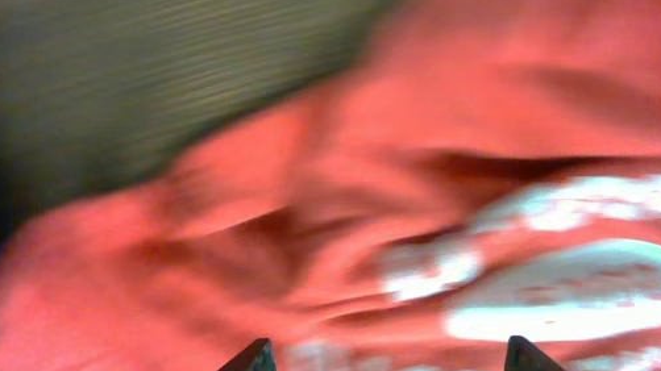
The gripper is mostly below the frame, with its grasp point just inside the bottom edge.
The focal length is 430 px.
What left-right and up-down translation of the end effector aligns it with the grey garment at (131, 55), leaving depth alone in centimetres?
Answer:
left 10.9cm, up 5.2cm
Approach-axis distance from fingertips to the grey garment at (131, 55), please. Give it in centimetres.
Answer:
11.5cm
